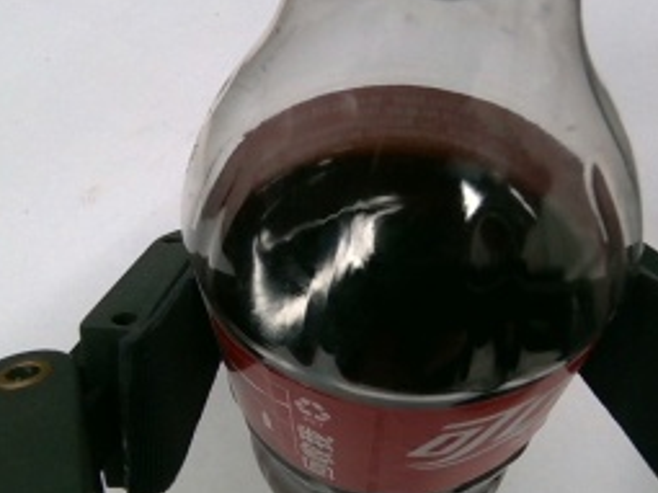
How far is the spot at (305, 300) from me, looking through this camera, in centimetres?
Approximately 6.5 cm.
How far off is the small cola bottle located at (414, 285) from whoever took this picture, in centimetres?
Approximately 6.3 cm.
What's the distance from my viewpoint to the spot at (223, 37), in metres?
Approximately 0.351 m.
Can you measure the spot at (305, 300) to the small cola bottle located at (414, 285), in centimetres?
Approximately 1.3 cm.
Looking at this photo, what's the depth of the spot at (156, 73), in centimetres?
Approximately 32.7 cm.
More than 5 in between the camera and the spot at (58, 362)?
No.
